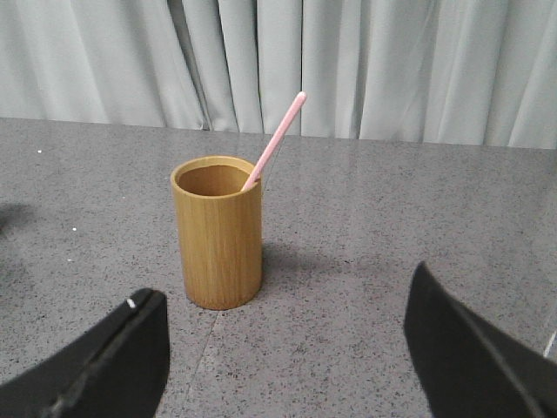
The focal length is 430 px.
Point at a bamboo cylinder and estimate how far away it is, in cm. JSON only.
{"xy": [218, 215], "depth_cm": 36.4}
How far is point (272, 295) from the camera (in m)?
0.44
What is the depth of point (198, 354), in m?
0.38
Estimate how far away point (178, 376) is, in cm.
36.1
